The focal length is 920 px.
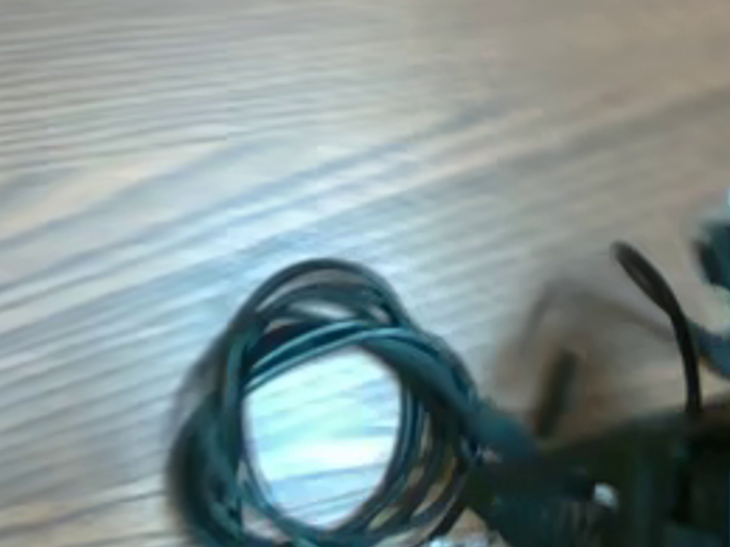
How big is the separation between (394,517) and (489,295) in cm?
9.6

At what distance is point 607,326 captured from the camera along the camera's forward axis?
1.243ft

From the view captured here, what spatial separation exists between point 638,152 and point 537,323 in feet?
0.309

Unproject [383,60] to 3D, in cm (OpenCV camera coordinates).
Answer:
(0.8, -8.9, 38.3)

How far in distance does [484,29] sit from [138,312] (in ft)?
0.622

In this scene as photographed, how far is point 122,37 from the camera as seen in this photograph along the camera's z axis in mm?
361

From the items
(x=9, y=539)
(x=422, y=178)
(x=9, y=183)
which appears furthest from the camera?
(x=422, y=178)

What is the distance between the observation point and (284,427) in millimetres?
342

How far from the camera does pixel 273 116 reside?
0.367 metres

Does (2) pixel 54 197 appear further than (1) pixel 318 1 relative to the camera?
No

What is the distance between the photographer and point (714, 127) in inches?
16.23

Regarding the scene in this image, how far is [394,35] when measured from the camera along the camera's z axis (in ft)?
1.269

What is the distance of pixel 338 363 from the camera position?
351 millimetres

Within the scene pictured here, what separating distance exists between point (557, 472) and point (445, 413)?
88 mm

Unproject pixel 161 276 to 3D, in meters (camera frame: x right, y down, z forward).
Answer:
(-0.075, 0.001, 0.344)

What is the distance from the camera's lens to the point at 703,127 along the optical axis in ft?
1.349

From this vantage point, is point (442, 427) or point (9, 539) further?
point (442, 427)

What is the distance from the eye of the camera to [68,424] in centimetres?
32.6

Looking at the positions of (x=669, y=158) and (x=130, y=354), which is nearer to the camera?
(x=130, y=354)

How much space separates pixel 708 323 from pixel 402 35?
18.1cm

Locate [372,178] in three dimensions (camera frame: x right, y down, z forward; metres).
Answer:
(0.003, -0.038, 0.371)

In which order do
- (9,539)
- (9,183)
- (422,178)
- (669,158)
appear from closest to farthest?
1. (9,539)
2. (9,183)
3. (422,178)
4. (669,158)

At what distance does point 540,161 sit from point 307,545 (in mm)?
185
